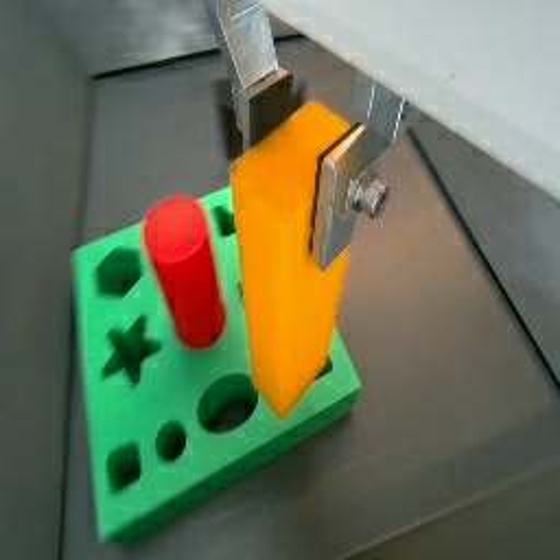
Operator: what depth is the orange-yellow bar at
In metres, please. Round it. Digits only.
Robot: 0.16
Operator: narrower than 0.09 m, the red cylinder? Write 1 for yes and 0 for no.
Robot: 1
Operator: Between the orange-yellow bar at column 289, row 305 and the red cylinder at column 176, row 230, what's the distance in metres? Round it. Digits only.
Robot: 0.13
